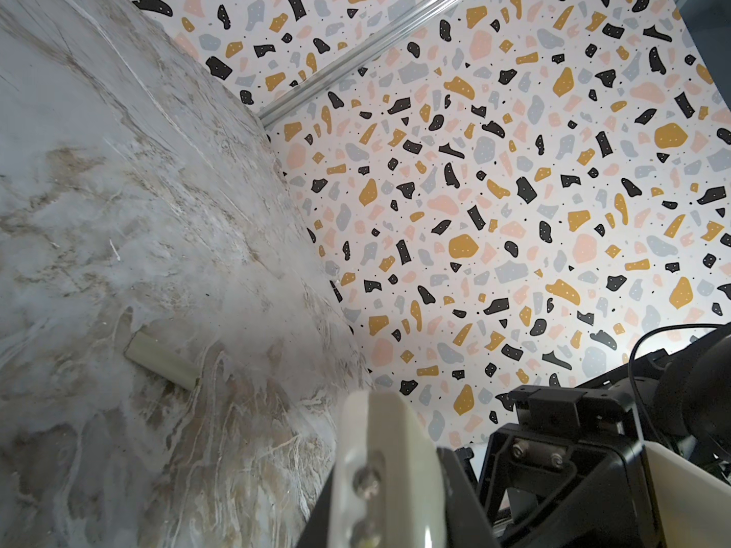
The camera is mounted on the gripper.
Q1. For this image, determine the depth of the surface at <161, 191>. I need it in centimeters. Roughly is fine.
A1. About 38 cm.

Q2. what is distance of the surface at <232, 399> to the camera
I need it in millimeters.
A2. About 338 mm.

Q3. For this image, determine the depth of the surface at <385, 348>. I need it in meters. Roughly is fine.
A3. About 0.80 m.

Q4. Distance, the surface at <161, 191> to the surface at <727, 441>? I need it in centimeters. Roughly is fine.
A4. About 49 cm.

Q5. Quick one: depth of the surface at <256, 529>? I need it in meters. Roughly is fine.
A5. About 0.29 m.

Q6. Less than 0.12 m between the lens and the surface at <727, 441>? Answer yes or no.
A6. No.

